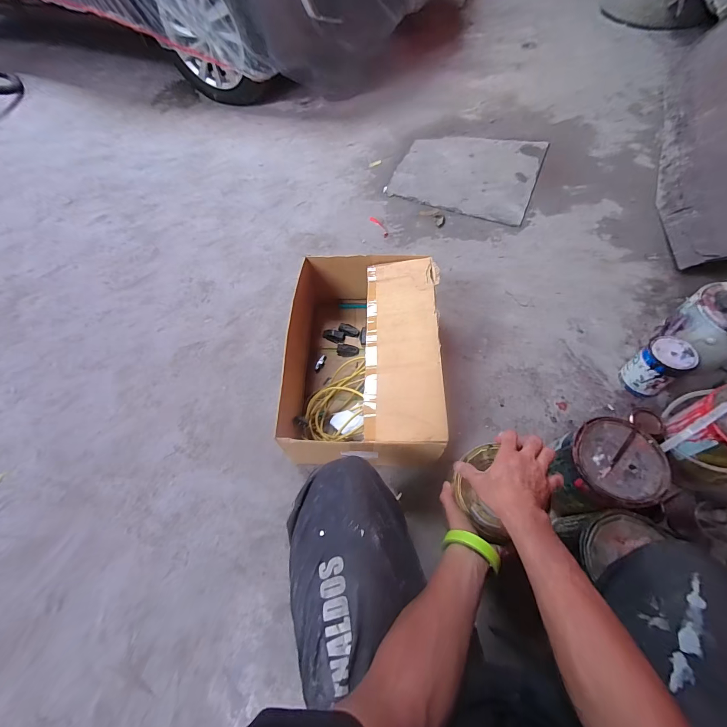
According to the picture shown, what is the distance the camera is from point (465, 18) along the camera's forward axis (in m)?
1.847

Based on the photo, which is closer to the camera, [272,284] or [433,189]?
[272,284]

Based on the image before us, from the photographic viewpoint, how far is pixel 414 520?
30.39 inches

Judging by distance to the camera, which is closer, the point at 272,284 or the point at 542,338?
the point at 542,338

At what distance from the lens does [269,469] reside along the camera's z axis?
81.6 centimetres

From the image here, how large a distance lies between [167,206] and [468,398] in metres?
1.222

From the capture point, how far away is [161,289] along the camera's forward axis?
1.068 metres

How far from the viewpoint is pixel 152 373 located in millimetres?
934

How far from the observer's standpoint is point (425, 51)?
1.694 m

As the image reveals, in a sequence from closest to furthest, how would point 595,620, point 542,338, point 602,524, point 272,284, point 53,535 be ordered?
point 595,620
point 602,524
point 53,535
point 542,338
point 272,284

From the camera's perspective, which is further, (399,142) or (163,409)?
(399,142)

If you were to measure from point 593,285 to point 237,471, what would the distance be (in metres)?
1.159

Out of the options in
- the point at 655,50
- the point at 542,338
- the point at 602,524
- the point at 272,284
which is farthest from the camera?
the point at 655,50

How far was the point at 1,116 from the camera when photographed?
131.5 centimetres

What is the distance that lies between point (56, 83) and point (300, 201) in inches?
48.62

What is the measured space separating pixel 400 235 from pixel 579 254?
59.4cm

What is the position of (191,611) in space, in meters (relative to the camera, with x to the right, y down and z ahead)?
(-0.344, 0.496, 0.674)

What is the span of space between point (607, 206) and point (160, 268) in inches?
61.26

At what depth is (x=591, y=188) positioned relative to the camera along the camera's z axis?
1.236 meters

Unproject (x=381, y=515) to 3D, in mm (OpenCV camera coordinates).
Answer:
(26, 216, 479)

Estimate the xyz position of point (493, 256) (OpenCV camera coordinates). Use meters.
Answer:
(0.439, -0.361, 1.134)

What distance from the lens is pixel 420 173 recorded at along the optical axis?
133.1cm

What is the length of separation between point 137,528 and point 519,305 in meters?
1.151
